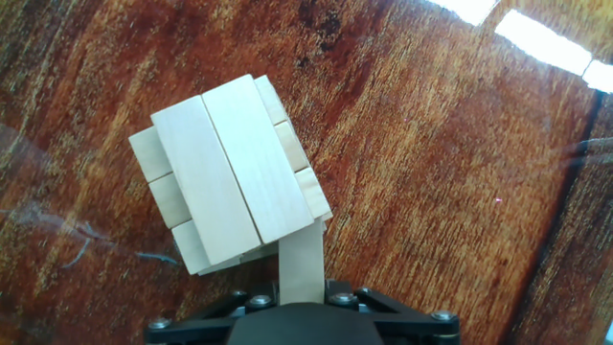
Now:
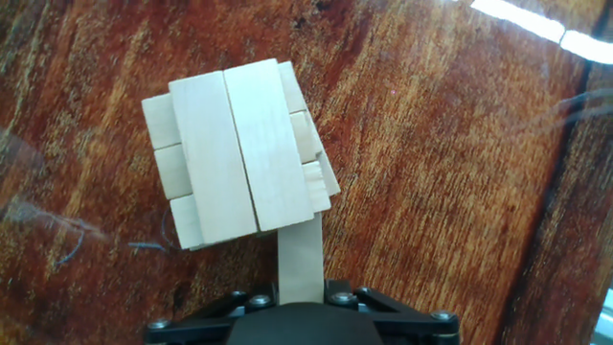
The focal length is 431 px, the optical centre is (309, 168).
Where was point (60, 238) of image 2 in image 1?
[53, 256]
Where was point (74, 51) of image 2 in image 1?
[81, 75]
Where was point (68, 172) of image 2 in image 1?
[66, 193]
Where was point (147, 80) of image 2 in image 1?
[149, 108]
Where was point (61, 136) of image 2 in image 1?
[62, 157]
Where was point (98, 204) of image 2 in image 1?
[92, 226]
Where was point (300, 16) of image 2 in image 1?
[303, 56]
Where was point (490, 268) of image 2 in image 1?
[479, 321]
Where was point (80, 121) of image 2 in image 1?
[82, 143]
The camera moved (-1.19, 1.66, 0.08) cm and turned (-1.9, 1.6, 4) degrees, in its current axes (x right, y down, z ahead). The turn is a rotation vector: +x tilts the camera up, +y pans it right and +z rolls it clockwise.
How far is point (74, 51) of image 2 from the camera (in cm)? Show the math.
In image 1: (81, 75)
Lens distortion: small
Corrected for the turn = (81, 75) rotated by (1.9, -1.6, -4) degrees = (57, 75)
Shift in y = 75 - 51 = 24 px
Pixels from centre = 75 - 168 = -93 px
Depth = (focal length × move down - pixels from centre × move ahead) / shift = (431 × 1.66 - (-93) × 0.08) / 24 = (715.46 - (-7.44)) / 24 = 722.9 / 24 = 30.1 cm
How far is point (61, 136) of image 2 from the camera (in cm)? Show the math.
In image 1: (62, 157)
Lens distortion: small
Corrected for the turn = (62, 157) rotated by (1.9, -1.6, -4) degrees = (45, 160)
Shift in y = 160 - 136 = 24 px
Pixels from centre = 160 - 168 = -8 px
Depth = (focal length × move down - pixels from centre × move ahead) / shift = (431 × 1.66 - (-8) × 0.08) / 24 = (715.46 - (-0.64)) / 24 = 716.1 / 24 = 29.8 cm
